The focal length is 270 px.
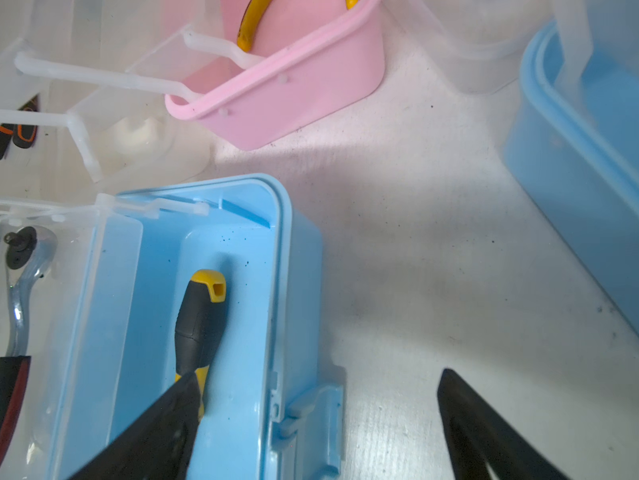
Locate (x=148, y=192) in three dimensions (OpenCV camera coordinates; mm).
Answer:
(-113, -29, 171)

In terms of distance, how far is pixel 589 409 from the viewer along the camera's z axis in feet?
0.455

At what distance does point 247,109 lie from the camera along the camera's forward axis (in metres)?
0.187

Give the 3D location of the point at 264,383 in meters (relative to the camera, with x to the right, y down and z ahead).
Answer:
(-0.026, 0.062, 0.123)

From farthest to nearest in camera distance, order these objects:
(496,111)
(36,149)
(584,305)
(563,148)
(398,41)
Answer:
(36,149) → (398,41) → (496,111) → (584,305) → (563,148)

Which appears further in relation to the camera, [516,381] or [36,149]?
[36,149]

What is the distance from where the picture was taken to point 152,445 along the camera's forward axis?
0.225 feet

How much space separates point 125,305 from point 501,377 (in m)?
0.231

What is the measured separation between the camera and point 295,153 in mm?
220

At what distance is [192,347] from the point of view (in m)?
0.186

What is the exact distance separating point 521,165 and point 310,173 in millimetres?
132

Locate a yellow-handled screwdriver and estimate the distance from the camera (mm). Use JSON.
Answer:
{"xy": [201, 316], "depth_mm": 188}

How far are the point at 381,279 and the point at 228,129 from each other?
0.495 ft

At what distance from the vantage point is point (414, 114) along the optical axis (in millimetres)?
193

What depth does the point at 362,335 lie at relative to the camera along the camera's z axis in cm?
17.9

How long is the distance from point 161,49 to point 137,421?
0.174 meters

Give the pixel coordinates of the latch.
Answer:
(317, 411)

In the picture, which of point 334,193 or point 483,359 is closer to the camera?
point 483,359

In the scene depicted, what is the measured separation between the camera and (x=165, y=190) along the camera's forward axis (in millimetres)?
167
